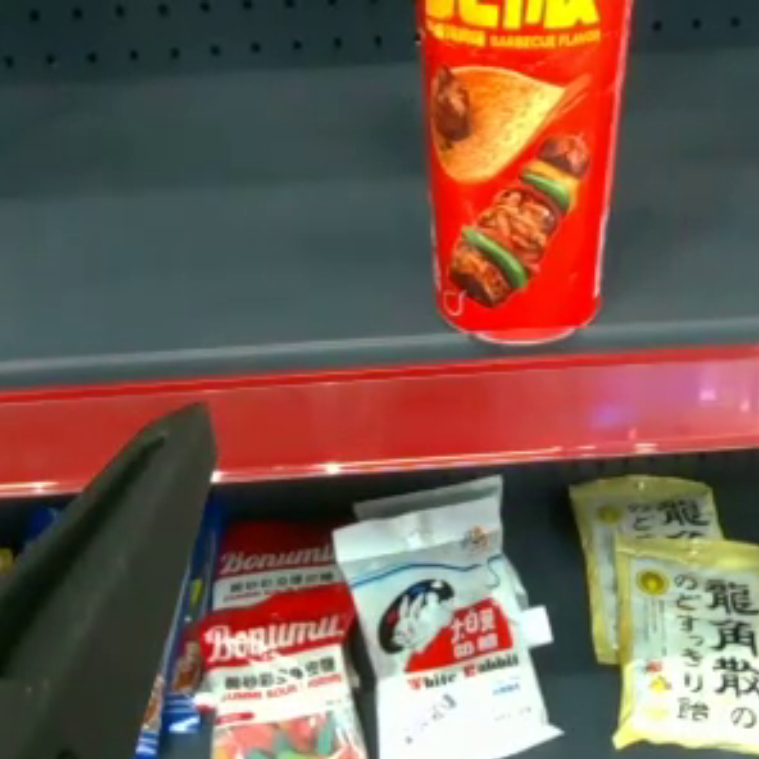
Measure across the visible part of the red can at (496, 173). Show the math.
Physical span ≈ 5.9 cm
Edge pixels: (432, 173), (611, 173)
Span in the image = 611 − 432 = 179 px
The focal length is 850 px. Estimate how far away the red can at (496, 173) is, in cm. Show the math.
Depth = focal length × physical span / span in the image = 850 × 5.9 / 179 = 28.0 cm
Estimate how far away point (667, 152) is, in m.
0.433
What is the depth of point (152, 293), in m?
0.353
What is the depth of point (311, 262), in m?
0.367
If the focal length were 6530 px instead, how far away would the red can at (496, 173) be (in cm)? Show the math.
Depth = focal length × physical span / span in the image = 6530 × 5.9 / 179 = 215.2 cm
